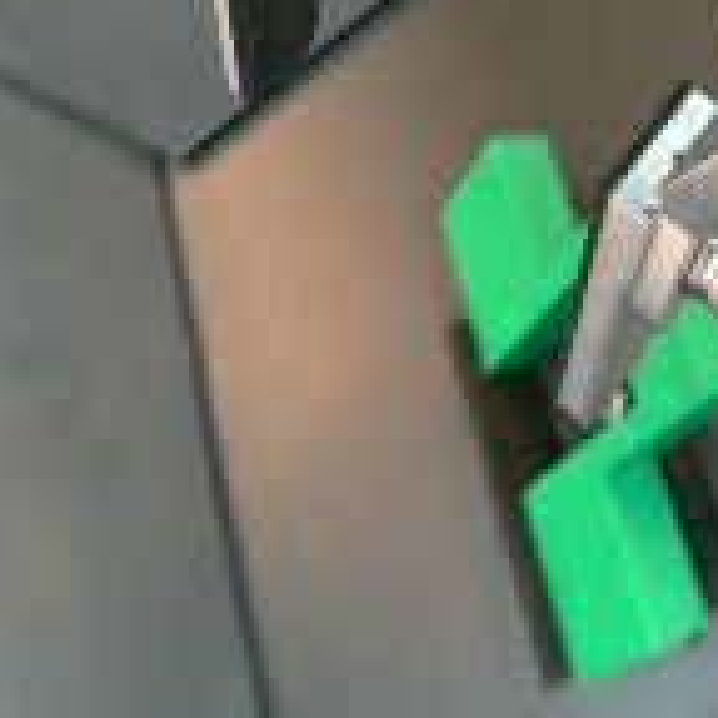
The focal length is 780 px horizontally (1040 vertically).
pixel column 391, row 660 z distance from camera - 367mm
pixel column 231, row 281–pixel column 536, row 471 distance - 194mm
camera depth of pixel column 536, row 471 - 328mm
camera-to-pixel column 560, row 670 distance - 301mm
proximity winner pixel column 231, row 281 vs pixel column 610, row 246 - Pixel column 610, row 246
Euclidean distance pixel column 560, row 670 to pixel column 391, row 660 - 93mm
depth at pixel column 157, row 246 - 449mm
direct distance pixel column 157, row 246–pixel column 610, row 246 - 368mm
